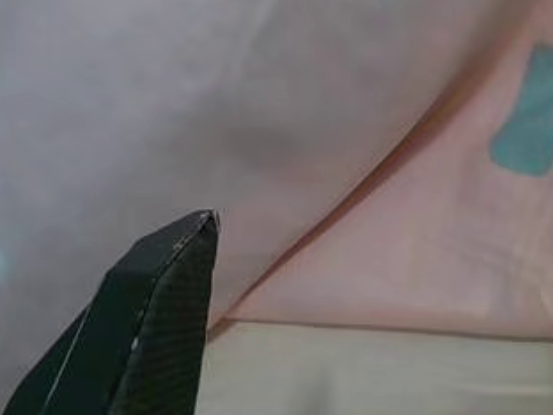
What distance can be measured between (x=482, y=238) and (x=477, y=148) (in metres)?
0.029

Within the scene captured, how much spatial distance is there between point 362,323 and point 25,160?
118 millimetres

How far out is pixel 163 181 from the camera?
225 millimetres

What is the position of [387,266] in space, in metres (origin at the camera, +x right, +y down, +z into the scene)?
(0.037, 0.019, 0.234)

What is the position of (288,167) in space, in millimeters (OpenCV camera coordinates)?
(4, -12, 217)

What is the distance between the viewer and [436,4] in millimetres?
188

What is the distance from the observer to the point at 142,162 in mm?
223

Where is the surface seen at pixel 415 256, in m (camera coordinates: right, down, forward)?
(0.046, 0.016, 0.233)

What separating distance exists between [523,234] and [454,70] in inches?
2.26

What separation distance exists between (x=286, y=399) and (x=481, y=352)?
2.65 inches

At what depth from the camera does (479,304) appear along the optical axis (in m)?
0.221

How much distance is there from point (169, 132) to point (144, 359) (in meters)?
0.139

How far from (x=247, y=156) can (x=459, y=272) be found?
0.252ft

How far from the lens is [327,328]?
0.794 ft

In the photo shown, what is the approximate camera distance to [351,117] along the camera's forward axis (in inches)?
8.11

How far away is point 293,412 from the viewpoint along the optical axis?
0.796ft

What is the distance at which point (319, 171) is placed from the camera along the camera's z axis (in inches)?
8.63

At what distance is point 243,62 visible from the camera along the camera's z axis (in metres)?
0.202
